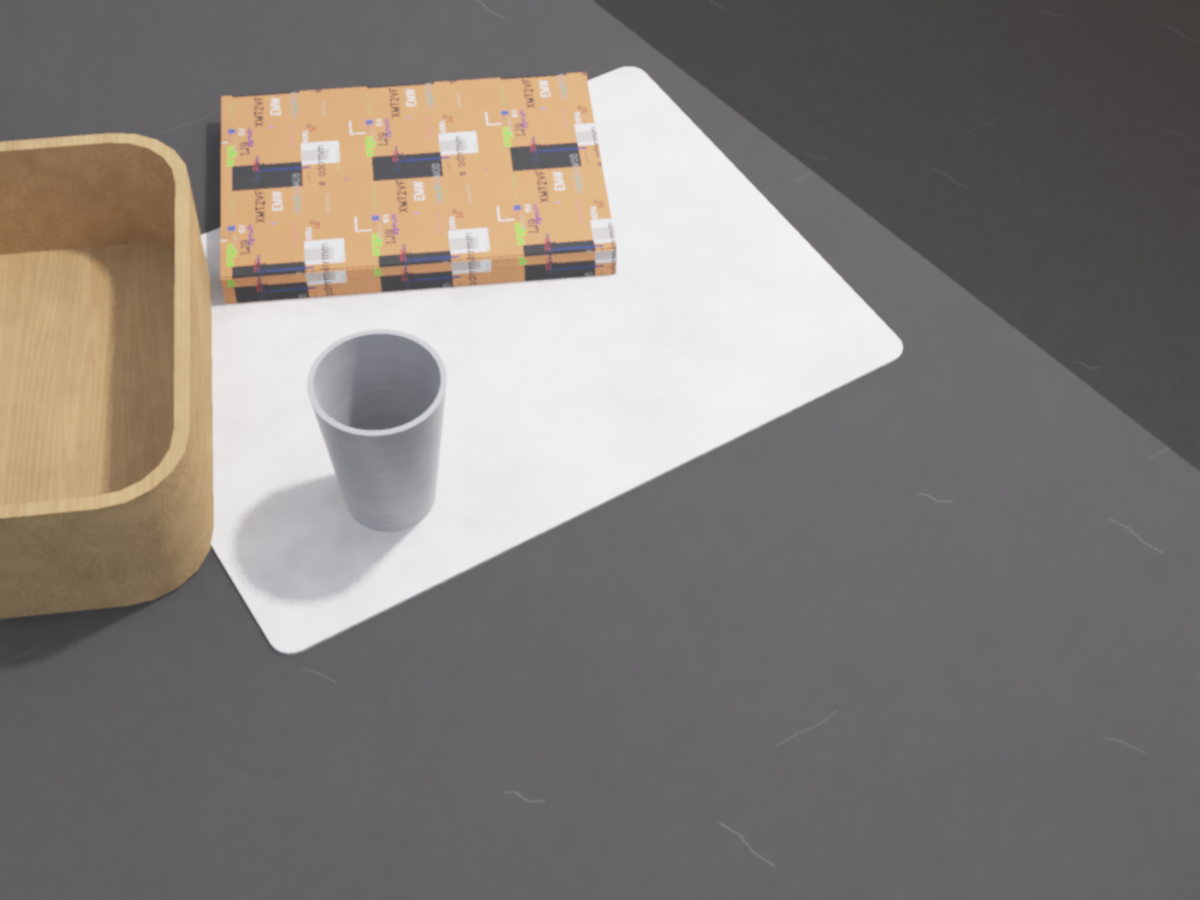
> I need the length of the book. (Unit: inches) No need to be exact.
close to 9 inches
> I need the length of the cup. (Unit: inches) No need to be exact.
close to 4 inches
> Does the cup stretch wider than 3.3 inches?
No.
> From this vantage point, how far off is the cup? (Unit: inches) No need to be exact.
About 38 inches.
